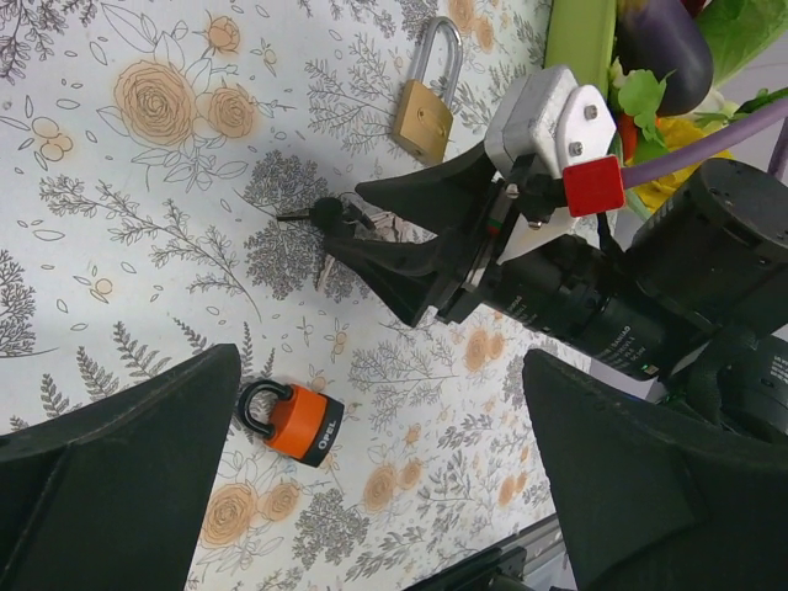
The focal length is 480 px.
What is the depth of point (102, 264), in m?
0.226
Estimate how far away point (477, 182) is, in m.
0.270
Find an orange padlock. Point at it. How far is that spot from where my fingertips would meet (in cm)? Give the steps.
Where the fingertips would meet: at (379, 358), depth ≈ 14.9 cm
Orange padlock: at (302, 427), depth ≈ 30.4 cm
Ahead = object depth − fingertip depth = 30.4 − 14.9 = 15.5 cm
Right of the fingertips ≈ -5.0 cm
Down from the fingertips ≈ 6.3 cm
Straight-line distance = √(ahead² + right² + down²) = √(15.5² + (-5.0)² + 6.3²) = 17.5 cm
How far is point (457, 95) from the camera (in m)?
0.419
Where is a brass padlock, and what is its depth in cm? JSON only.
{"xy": [422, 126], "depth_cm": 36.6}
